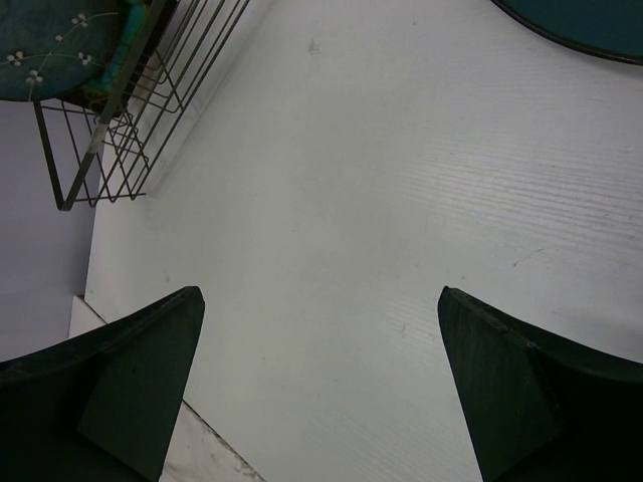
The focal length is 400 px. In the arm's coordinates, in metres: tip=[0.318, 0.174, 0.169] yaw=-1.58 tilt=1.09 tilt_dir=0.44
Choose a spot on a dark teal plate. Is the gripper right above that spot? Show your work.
Dark teal plate: at (604, 29)
Where the gripper would land: (473, 280)
Gap right in the image ~ 0.084 m
Gap up in the image ~ 0.140 m
Image right, in the arm's axes = (cos(yaw), sin(yaw)) = (cos(-1.58), sin(-1.58)) = (-0.009, -1.000)
Image up, in the arm's axes = (-sin(yaw), cos(yaw)) = (1.000, -0.009)
Move = gap right * image right + gap up * image up = 0.084 * (-0.009, -1.000) + 0.140 * (1.000, -0.009) = (0.139, -0.085) m
New position = tip + move = (0.318, 0.174) + (0.139, -0.085) = (0.457, 0.089) m
Distance to move = sqrt(0.139**2 + (-0.085)**2) = 0.163 m
Lined up (within 0.02 m)? 0.163 >= 0.02, so no
